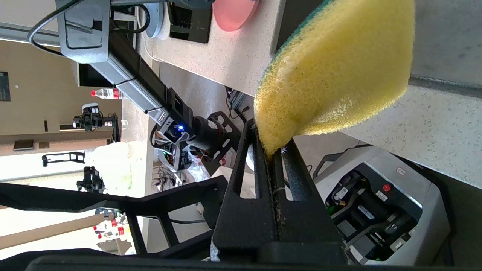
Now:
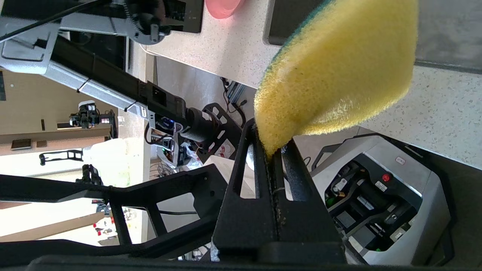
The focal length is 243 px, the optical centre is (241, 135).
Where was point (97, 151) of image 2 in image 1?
[100, 154]
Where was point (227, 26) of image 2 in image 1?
[235, 38]
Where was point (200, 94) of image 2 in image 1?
[202, 99]
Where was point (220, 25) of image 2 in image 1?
[228, 37]
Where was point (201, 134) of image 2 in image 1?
[207, 142]
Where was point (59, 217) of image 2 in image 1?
[58, 219]
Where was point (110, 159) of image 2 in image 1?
[112, 162]
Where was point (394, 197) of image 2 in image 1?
[395, 207]
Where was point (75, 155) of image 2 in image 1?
[77, 157]
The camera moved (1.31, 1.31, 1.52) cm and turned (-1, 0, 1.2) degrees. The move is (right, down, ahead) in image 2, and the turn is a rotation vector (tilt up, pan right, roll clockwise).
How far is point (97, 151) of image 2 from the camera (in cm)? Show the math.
Match in image 1: (100, 154)
Lens distortion: small
Corrected for the turn = (100, 154) rotated by (1, 0, -1.2) degrees = (101, 153)
Parallax in x = 101 − 97 = 4 px, too small to triangulate
Depth ≈ 161.8 cm
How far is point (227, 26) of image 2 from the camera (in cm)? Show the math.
Match in image 1: (235, 38)
Lens distortion: small
Corrected for the turn = (235, 38) rotated by (1, 0, -1.2) degrees = (233, 33)
Parallax in y = 33 − 26 = 7 px, too small to triangulate
Depth ≈ 63.1 cm
